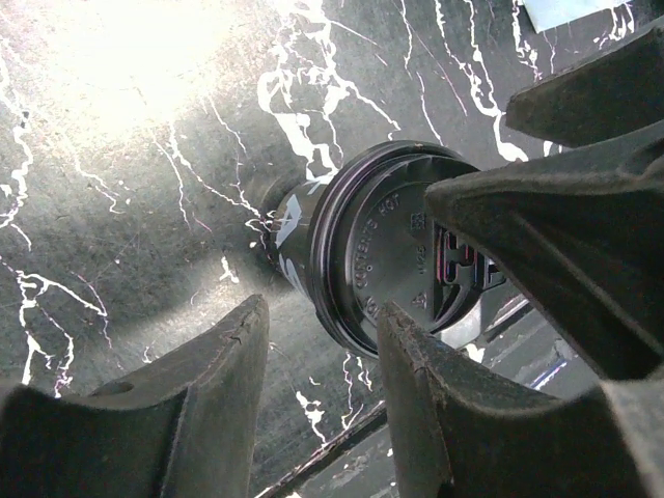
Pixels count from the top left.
Distance of the surface at (106, 125) from the lens (centimetres)? Digits only. 20.6
Distance of the surface at (72, 260) from the lens (centimetres)? Digits only. 20.6
Distance of the surface at (155, 291) from the lens (centimetres)? Digits only. 22.5
Distance of the surface at (520, 111) from the lens (centimetres)? Digits only. 16.2
Distance of the surface at (423, 225) from the lens (centimetres)? Digits only. 16.9
